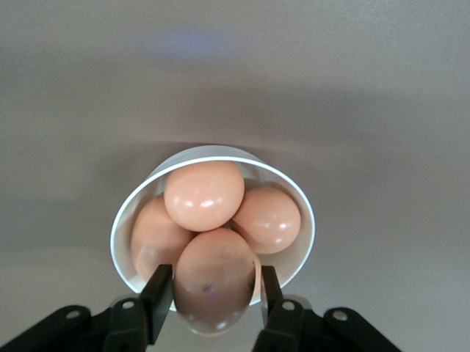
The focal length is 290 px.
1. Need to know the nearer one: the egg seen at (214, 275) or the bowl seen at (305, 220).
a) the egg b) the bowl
a
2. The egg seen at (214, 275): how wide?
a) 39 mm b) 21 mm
a
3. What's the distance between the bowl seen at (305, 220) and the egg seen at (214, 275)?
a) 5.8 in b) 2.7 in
b
